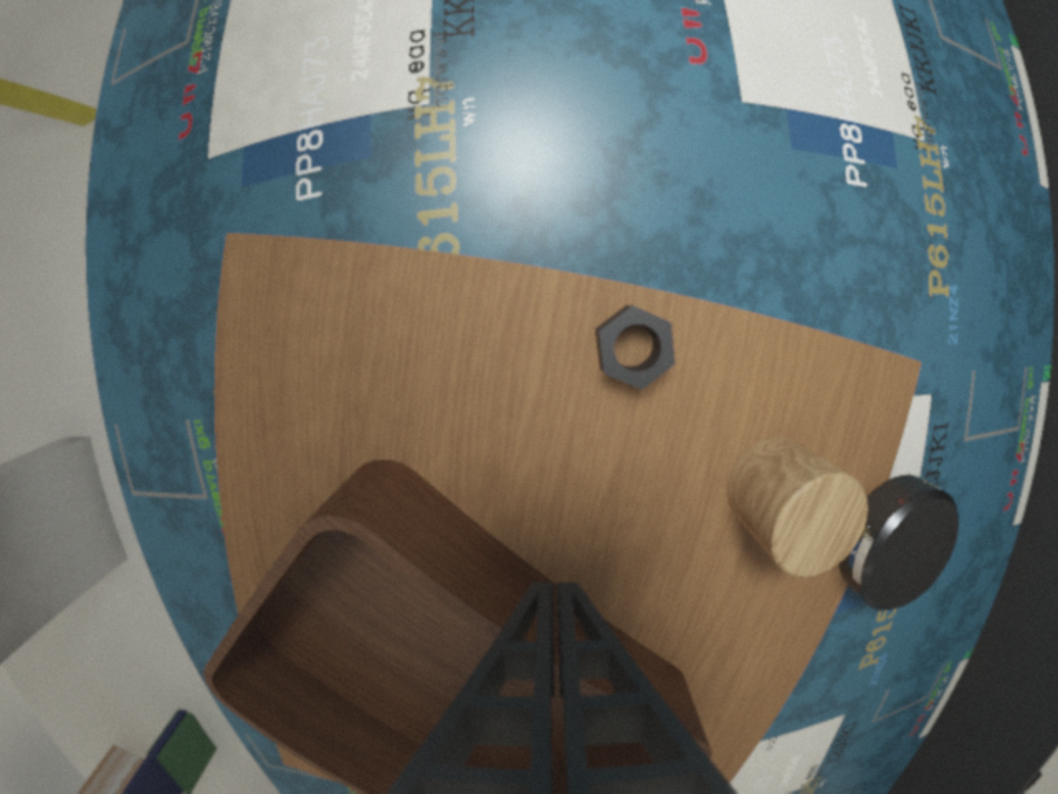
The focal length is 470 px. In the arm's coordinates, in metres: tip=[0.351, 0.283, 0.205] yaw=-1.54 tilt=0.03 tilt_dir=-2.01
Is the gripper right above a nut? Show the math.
Nut: pixel (655, 358)
Spot straight below the gripper: (546, 430)
Error right in the image ≈ 0.049 m
Error up in the image ≈ 0.037 m
Image right, in the arm's axes = (cos(yaw), sin(yaw)) = (cos(-1.54), sin(-1.54)) = (0.031, -1.000)
Image up, in the arm's axes = (-sin(yaw), cos(yaw)) = (1.000, 0.031)
Move = error right × image right + error up × image up = 0.049 × (0.031, -1.000) + 0.037 × (1.000, 0.031) = (0.039, -0.048) m
Target = tip + move = (0.351, 0.283) + (0.039, -0.048) = (0.390, 0.235) m
Distance to move = √(0.039² + (-0.048)²) = 0.062 m
Lined up (within 0.02 m)? 0.062 ≥ 0.02, so no
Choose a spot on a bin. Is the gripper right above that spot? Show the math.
Bin: pixel (394, 644)
Spot straight below the gripper: (546, 430)
Error right in the image ≈ -0.094 m
Error up in the image ≈ -0.134 m
Image right, in the arm's axes = (cos(yaw), sin(yaw)) = (cos(-1.54), sin(-1.54)) = (0.031, -1.000)
Image up, in the arm's axes = (-sin(yaw), cos(yaw)) = (1.000, 0.031)
Move = error right × image right + error up × image up = -0.094 × (0.031, -1.000) + (-0.134) × (1.000, 0.031) = (-0.137, 0.090) m
Target = tip + move = (0.351, 0.283) + (-0.137, 0.090) = (0.214, 0.373) m
Distance to move = √((-0.137)² + 0.090²) = 0.164 m
Lined up (within 0.02 m)? 0.164 ≥ 0.02, so no
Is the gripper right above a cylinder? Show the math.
Cylinder: pixel (797, 505)
Spot straight below the gripper: (546, 430)
Error right in the image ≈ 0.102 m
Error up in the image ≈ -0.018 m
Image right, in the arm's axes = (cos(yaw), sin(yaw)) = (cos(-1.54), sin(-1.54)) = (0.031, -1.000)
Image up, in the arm's axes = (-sin(yaw), cos(yaw)) = (1.000, 0.031)
Move = error right × image right + error up × image up = 0.102 × (0.031, -1.000) + (-0.018) × (1.000, 0.031) = (-0.015, -0.103) m
Target = tip + move = (0.351, 0.283) + (-0.015, -0.103) = (0.336, 0.180) m
Distance to move = √((-0.015)² + (-0.103)²) = 0.104 m
Lined up (within 0.02 m)? 0.104 ≥ 0.02, so no
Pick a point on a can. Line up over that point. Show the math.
Can: pixel (901, 543)
Spot straight below the gripper: (546, 430)
Error right in the image ≈ 0.201 m
Error up in the image ≈ -0.064 m
Image right, in the arm's axes = (cos(yaw), sin(yaw)) = (cos(-1.54), sin(-1.54)) = (0.031, -1.000)
Image up, in the arm's axes = (-sin(yaw), cos(yaw)) = (1.000, 0.031)
Move = error right × image right + error up × image up = 0.201 × (0.031, -1.000) + (-0.064) × (1.000, 0.031) = (-0.058, -0.203) m
Target = tip + move = (0.351, 0.283) + (-0.058, -0.203) = (0.293, 0.080) m
Distance to move = √((-0.058)² + (-0.203)²) = 0.211 m
Lined up before the move (within 0.02 m)? 0.211 ≥ 0.02, so no
